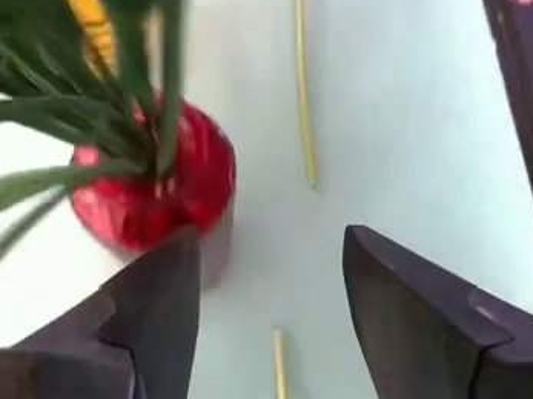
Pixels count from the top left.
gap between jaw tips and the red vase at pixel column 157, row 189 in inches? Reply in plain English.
The red vase at pixel column 157, row 189 is 1.8 in away.
